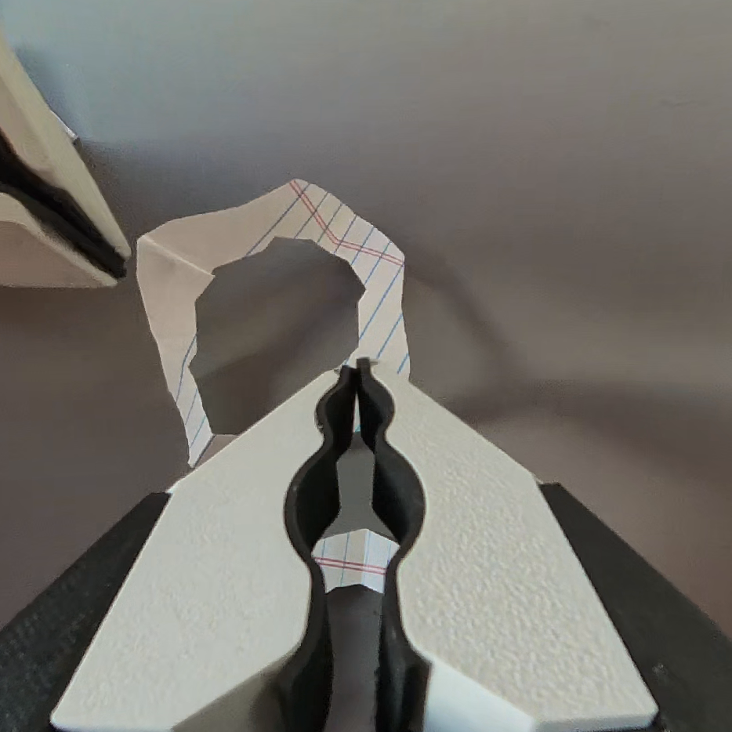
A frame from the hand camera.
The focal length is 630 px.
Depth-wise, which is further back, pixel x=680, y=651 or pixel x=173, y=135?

Pixel x=173, y=135.

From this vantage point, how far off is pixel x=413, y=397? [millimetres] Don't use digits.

One hundred eighteen millimetres.

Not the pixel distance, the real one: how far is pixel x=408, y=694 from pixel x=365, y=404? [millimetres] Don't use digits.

Sixty-four millimetres.

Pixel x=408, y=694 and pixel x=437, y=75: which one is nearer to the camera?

Pixel x=408, y=694.

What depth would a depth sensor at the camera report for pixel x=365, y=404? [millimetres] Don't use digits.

One hundred twenty-five millimetres.

